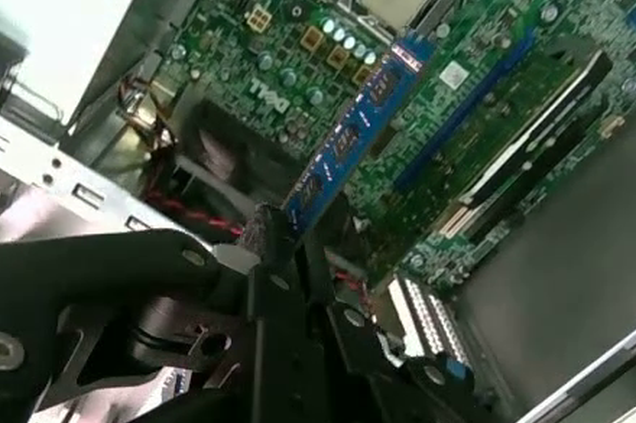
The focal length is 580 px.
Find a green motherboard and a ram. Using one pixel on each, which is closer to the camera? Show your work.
Green motherboard: at (286, 16), depth ≈ 31.6 cm
Ram: at (360, 126), depth ≈ 14.7 cm
Comparison: 14.7 < 31.6
Closer to the camera: ram
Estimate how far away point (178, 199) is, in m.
0.222
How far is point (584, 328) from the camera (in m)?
0.291
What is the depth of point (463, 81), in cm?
33.0
